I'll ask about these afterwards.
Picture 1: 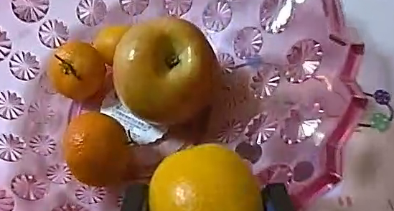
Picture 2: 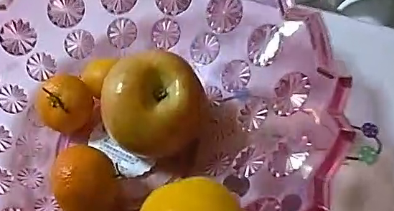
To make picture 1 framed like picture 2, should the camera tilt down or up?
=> Up.
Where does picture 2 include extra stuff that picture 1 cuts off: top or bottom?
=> Top.
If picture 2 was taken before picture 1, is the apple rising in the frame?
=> Yes.
